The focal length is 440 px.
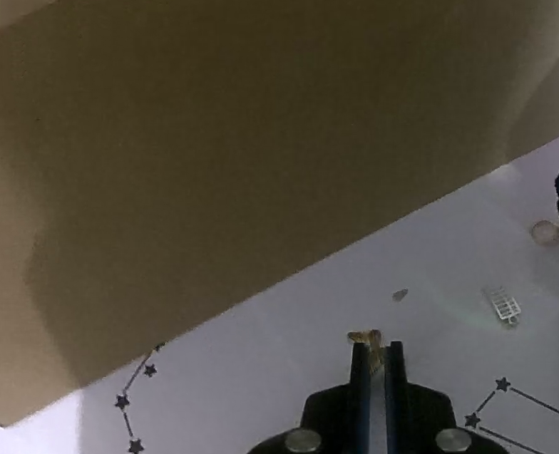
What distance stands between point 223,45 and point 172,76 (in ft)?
0.039

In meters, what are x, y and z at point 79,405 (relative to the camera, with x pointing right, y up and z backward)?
(-0.073, -0.060, -0.133)

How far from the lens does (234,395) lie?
128mm

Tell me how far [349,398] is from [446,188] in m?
0.104

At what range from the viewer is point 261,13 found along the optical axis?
0.082 meters

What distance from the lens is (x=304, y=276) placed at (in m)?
0.153

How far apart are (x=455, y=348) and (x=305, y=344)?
47mm

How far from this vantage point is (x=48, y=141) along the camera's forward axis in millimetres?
80

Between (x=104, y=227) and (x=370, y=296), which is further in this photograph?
(x=370, y=296)

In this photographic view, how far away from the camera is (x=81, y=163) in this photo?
3.43 inches

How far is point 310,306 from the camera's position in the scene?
144 millimetres

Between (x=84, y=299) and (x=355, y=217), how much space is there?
0.297 feet

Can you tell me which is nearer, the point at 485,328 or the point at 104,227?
the point at 104,227

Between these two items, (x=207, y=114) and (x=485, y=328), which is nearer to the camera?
(x=207, y=114)

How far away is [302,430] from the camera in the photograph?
0.258 ft

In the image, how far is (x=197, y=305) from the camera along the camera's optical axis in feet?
0.455

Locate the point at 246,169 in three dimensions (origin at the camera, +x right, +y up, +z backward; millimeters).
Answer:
(-9, 14, -110)
